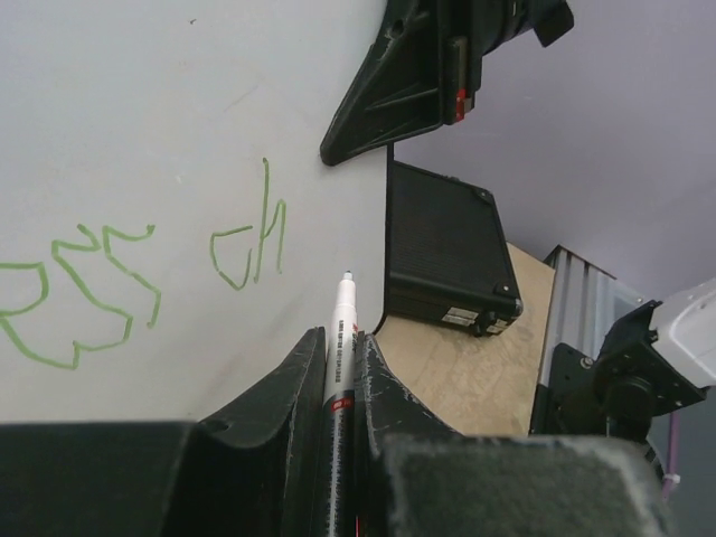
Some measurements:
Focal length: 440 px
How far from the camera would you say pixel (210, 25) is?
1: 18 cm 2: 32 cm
1: 18 cm
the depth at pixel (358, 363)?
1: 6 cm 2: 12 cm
2: 12 cm
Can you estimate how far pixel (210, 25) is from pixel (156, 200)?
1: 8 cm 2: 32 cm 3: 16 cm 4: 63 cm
1: 8 cm
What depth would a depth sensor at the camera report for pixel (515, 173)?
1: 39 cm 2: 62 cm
2: 62 cm
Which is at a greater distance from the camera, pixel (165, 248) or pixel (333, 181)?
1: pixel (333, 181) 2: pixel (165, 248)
1: pixel (333, 181)
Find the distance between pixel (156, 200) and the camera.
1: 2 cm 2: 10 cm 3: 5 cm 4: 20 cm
4: 20 cm
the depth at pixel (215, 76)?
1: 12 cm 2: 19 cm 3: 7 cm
2: 19 cm
